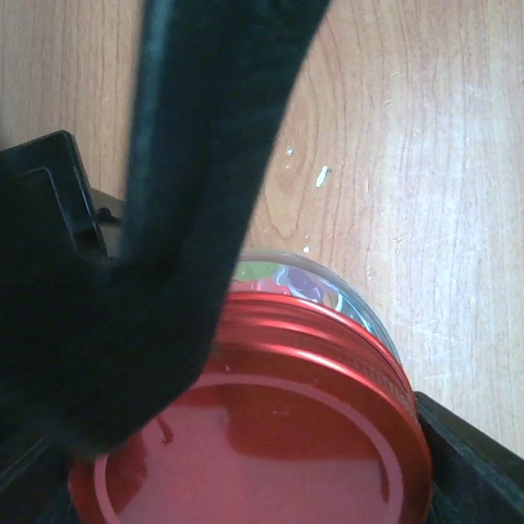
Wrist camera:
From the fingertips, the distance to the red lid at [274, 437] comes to 2.5 centimeters.
